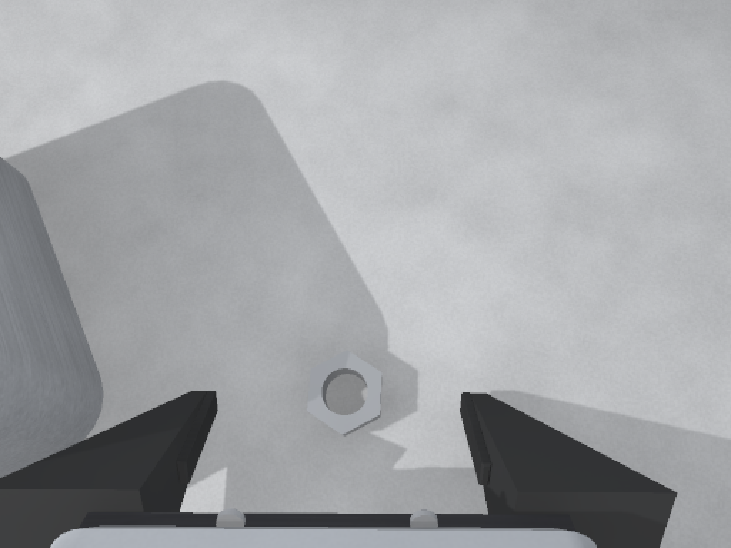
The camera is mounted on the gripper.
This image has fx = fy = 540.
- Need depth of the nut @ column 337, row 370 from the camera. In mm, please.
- roughly 145 millimeters
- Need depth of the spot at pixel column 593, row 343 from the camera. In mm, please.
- roughly 155 millimeters
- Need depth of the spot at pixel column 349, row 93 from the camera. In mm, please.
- roughly 186 millimeters
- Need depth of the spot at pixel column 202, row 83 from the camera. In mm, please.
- roughly 190 millimeters
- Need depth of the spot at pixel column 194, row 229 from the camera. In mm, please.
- roughly 171 millimeters
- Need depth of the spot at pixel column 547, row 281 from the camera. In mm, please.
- roughly 161 millimeters
